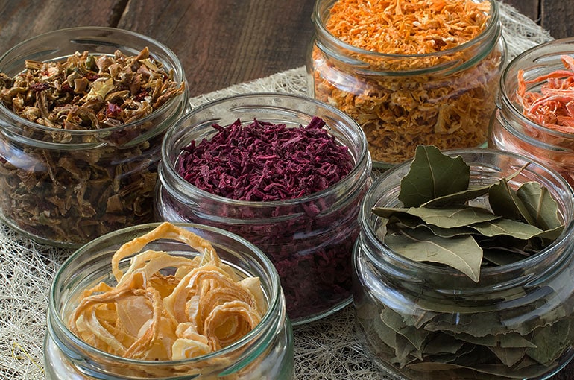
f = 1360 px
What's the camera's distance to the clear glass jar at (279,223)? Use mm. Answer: 547 millimeters
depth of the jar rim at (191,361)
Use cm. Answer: 45.6 centimeters
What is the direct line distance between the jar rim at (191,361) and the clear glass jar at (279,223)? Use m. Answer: 0.106 meters
